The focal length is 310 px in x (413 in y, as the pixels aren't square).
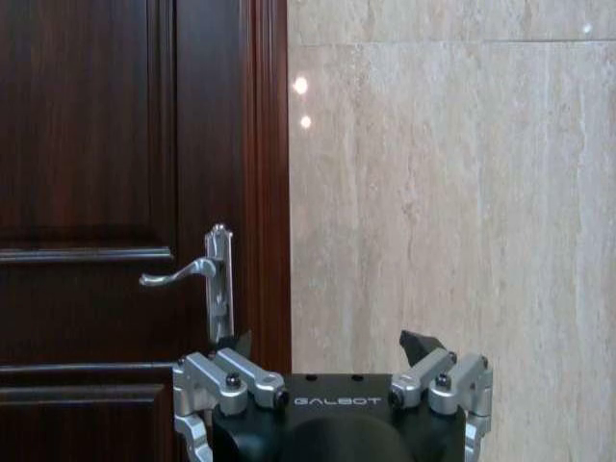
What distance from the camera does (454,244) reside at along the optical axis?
391mm

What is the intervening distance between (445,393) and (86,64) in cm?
60.2

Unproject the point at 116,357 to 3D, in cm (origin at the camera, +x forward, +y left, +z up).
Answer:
(49.3, 30.9, -14.4)

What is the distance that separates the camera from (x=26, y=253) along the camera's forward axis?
0.49m

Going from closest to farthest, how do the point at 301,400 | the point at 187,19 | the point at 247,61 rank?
1. the point at 301,400
2. the point at 247,61
3. the point at 187,19

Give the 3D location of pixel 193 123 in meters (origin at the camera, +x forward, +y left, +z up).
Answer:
(0.487, 0.183, 0.133)

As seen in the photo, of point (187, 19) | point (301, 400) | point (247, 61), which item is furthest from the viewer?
point (187, 19)

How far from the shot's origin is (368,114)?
390 mm

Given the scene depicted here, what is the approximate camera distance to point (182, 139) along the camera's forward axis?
488mm

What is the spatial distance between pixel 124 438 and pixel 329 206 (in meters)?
0.43

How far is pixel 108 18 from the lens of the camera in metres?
0.49

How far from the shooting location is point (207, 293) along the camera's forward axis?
0.48 metres

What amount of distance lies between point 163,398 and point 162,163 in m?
0.28

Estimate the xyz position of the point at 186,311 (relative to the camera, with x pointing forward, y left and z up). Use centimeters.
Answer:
(49.1, 19.7, -8.8)

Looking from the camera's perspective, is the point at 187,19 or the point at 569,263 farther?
the point at 187,19

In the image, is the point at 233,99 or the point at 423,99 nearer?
the point at 423,99

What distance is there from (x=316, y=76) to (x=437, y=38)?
15.6cm

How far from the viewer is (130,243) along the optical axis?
19.37 inches

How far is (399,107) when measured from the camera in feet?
1.28

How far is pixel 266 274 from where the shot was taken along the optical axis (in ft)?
1.22

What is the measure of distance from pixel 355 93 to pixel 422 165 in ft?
0.35

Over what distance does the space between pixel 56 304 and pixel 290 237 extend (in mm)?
406

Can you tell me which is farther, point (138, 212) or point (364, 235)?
point (138, 212)
